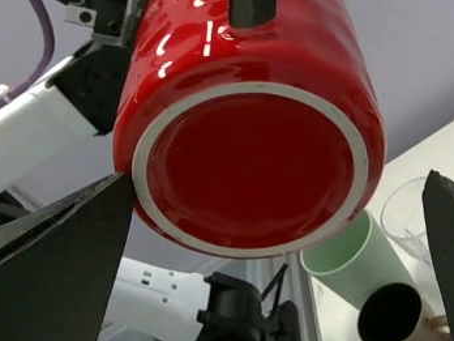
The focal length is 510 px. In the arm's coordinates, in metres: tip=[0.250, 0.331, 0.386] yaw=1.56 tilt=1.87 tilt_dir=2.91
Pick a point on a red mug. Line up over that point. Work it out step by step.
Red mug: pixel (249, 131)
Where the gripper would land: (274, 185)
Gap right in the picture: about 0.003 m
Gap up in the picture: about 0.004 m
Picture right, in the arm's axes = (cos(yaw), sin(yaw)) = (cos(1.56), sin(1.56)) = (0.011, 1.000)
Picture up, in the arm's axes = (-sin(yaw), cos(yaw)) = (-1.000, 0.011)
Move = gap right * picture right + gap up * picture up = 0.003 * (0.011, 1.000) + 0.004 * (-1.000, 0.011) = (-0.004, 0.003) m
New position = tip + move = (0.250, 0.331) + (-0.004, 0.003) = (0.246, 0.334) m
Length of the move = sqrt((-0.004)^2 + 0.003^2) = 0.005 m
Lined up already (within 0.02 m)? 0.005 < 0.02, so yes
